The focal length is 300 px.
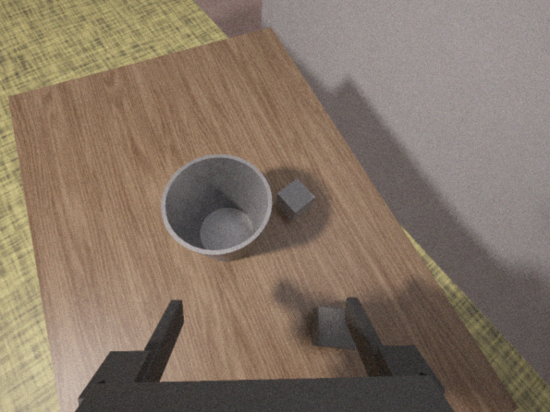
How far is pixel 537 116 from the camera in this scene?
469 mm

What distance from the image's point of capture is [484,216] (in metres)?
0.651

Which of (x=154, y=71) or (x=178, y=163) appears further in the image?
(x=154, y=71)

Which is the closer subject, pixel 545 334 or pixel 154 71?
pixel 154 71

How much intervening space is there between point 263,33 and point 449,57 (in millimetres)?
353

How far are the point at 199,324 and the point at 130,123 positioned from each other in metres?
0.234

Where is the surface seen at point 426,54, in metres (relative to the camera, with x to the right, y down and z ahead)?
(0.288, -0.289, 0.563)

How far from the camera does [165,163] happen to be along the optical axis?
31.9 cm

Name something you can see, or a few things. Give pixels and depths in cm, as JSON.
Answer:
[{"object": "cube", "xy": [331, 329], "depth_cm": 23.4}, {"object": "cup", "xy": [216, 206], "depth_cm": 29.2}, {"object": "block", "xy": [295, 199], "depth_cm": 28.1}]

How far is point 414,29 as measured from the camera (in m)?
0.557

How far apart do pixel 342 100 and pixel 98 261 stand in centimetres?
74.9

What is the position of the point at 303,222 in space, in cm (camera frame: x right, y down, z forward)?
(2.9, 1.7, 30.1)

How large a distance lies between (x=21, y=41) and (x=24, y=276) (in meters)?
0.312

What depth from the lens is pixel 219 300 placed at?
0.874 feet

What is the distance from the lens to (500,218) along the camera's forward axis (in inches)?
24.47

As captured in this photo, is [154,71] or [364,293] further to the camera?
[154,71]

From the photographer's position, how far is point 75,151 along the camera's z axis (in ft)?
1.044

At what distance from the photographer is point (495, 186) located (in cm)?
59.3
